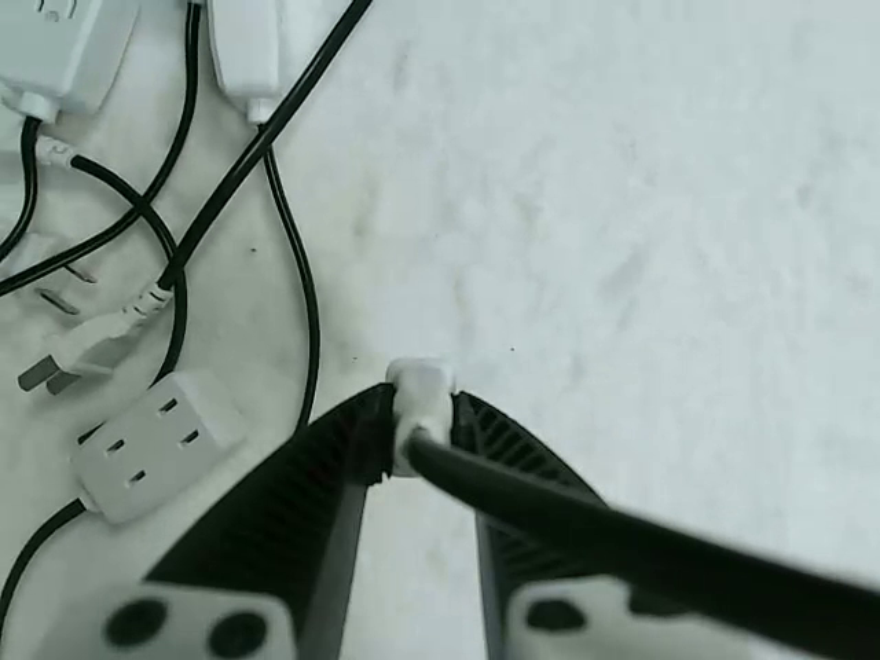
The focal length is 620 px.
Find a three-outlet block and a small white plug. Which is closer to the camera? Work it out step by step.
Three-outlet block: at (156, 446), depth ~ 20.0 cm
Small white plug: at (420, 389), depth ~ 13.3 cm
Comparison: 13.3 < 20.0
Closer: small white plug
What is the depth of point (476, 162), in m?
0.21
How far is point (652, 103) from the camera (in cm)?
20.5
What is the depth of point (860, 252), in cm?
19.5
